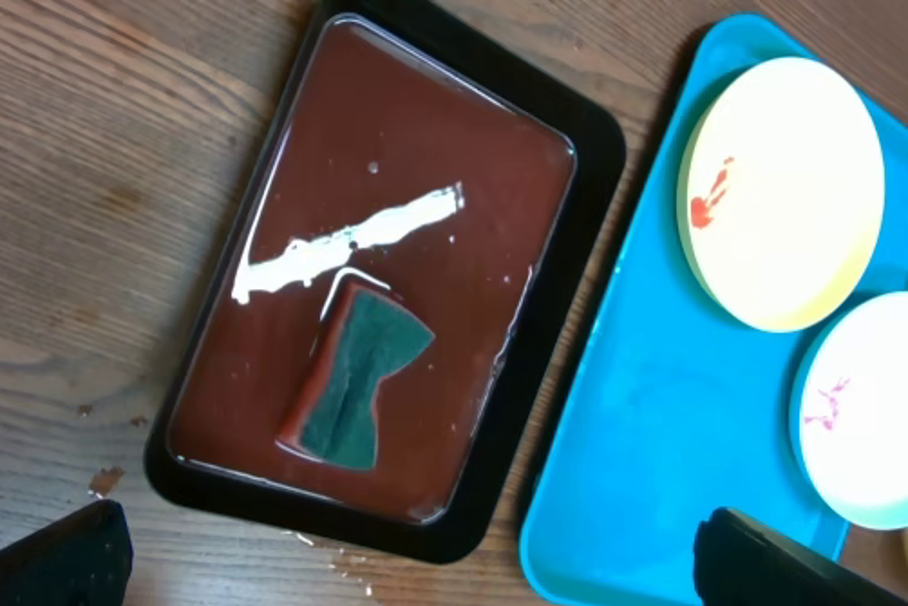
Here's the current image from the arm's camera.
remaining end effector advance to the blue plate at pixel (671, 442) - 27 centimetres.
remaining end effector advance to the black tray at pixel (438, 541) - 19 centimetres.
remaining end effector advance to the green sponge at pixel (378, 337) - 22 centimetres.
the green sponge at pixel (378, 337) sideways correction - 2 centimetres left.
left or right from the gripper to the black tray at pixel (438, 541) - Right.
the blue plate at pixel (671, 442) offset left or right of the jaws - 18 centimetres right.
